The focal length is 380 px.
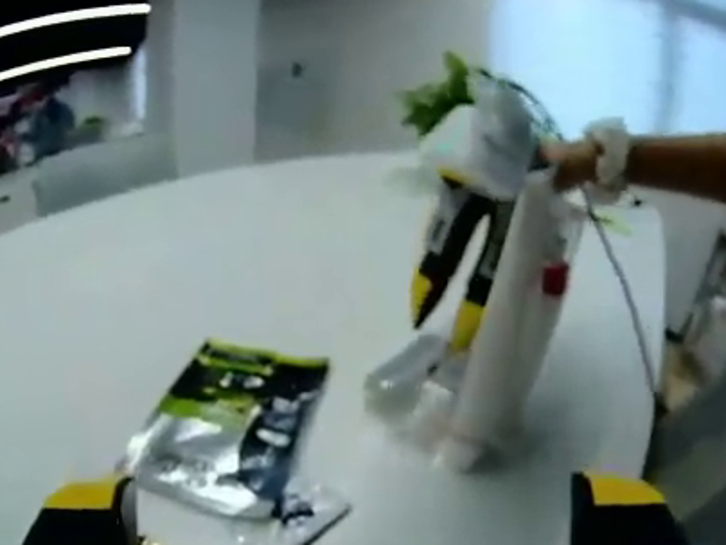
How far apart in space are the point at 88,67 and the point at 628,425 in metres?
5.002

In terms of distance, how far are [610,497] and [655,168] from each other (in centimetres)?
27.3

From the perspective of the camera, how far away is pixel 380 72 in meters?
2.482

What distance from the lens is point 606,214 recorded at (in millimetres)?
929

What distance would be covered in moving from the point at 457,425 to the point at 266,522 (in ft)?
0.405

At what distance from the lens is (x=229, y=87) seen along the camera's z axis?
2.431 meters

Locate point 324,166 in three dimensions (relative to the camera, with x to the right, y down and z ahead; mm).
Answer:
(-115, -329, 1148)

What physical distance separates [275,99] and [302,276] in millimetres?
3168

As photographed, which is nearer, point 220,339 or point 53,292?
point 220,339

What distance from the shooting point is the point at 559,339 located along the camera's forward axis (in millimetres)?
370

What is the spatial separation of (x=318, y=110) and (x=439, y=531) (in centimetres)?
311.2

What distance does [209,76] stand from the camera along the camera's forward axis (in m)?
2.269

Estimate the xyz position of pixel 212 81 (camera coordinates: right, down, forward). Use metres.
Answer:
(-1.023, -1.376, 2.314)

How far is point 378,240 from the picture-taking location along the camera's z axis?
588 mm

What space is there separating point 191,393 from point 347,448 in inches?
5.01

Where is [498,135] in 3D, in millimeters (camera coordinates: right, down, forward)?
(84, -86, 217)

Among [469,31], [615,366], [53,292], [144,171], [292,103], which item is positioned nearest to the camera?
[615,366]

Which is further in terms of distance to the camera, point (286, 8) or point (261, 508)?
point (286, 8)

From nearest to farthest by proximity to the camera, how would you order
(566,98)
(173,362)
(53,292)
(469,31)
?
(173,362) → (53,292) → (566,98) → (469,31)

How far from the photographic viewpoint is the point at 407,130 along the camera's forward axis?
252.2 cm

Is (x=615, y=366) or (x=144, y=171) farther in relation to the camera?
(x=144, y=171)

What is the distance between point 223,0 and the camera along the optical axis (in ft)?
6.737

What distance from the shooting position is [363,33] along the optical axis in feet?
7.971
